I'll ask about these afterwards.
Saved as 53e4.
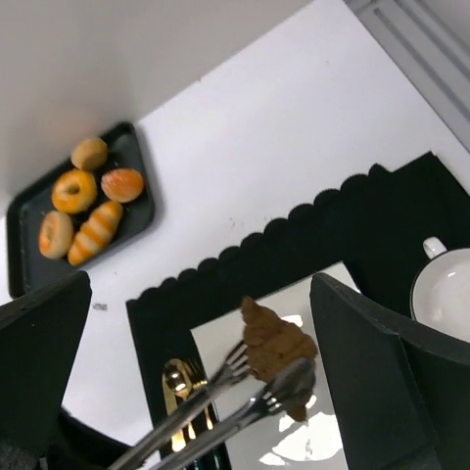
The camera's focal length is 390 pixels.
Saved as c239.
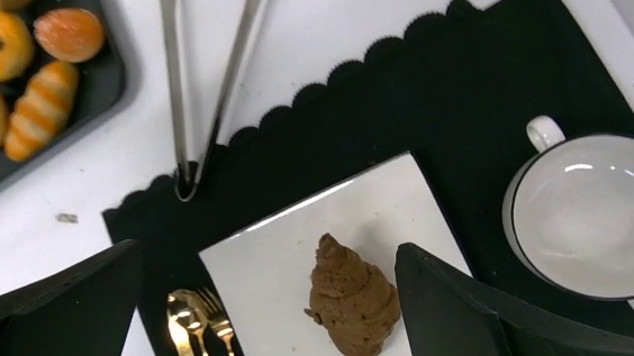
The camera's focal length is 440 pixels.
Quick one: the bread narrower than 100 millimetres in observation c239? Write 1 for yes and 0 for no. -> 1
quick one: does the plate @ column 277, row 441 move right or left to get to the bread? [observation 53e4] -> Left
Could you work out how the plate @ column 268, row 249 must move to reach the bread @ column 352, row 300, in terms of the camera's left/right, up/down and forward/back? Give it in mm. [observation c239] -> 63 millimetres right, 26 millimetres down, 82 millimetres back
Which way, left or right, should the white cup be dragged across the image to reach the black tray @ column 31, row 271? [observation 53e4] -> Left
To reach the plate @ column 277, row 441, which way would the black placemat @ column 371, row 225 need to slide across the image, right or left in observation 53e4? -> Left
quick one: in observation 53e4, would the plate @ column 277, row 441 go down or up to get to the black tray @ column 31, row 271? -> Up
